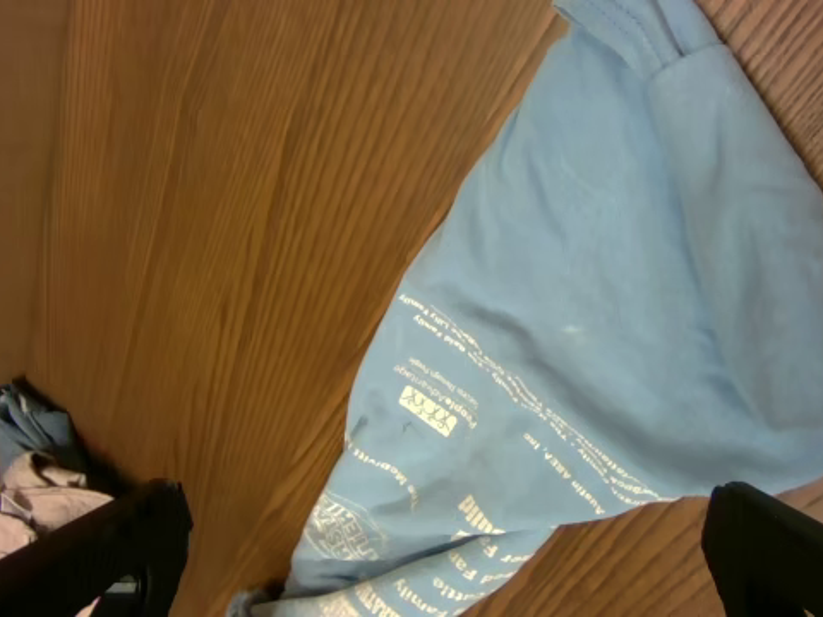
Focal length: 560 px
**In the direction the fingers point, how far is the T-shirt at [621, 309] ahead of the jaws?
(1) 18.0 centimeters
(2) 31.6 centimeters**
1

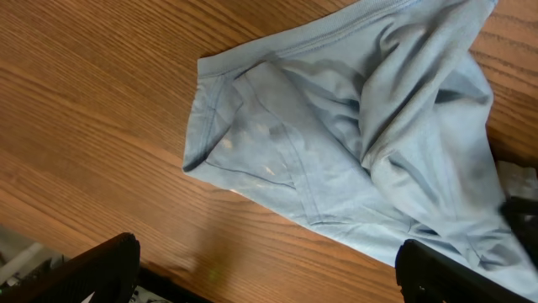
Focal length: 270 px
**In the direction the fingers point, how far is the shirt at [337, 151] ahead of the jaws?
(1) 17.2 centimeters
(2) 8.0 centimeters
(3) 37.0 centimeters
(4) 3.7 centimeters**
1

